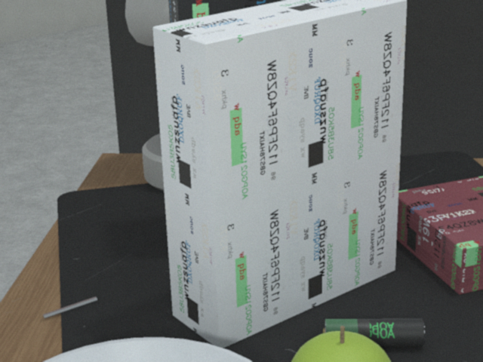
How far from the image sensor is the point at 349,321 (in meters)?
0.595

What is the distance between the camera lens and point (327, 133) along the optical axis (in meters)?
0.601

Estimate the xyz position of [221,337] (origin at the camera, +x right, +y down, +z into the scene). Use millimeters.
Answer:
(-13, 105, 598)

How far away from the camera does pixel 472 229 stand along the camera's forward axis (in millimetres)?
669

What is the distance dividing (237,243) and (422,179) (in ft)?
1.070

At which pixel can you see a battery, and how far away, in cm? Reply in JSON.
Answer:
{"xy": [383, 330], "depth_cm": 59.0}

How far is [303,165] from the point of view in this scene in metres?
0.596

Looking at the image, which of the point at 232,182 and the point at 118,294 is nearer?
the point at 232,182

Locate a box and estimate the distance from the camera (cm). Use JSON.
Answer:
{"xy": [278, 157], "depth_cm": 58.0}

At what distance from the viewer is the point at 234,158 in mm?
557

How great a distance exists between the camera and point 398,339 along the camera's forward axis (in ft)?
1.933

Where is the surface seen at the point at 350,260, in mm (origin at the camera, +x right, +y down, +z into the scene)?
(80, 58, 656)

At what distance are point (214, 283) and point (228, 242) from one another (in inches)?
1.14

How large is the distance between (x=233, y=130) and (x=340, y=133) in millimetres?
94

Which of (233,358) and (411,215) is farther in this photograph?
(411,215)

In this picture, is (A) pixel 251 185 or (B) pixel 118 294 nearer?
(A) pixel 251 185

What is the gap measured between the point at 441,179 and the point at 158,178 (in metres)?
0.269

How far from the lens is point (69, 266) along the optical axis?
2.346 feet

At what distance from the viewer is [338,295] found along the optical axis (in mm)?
660
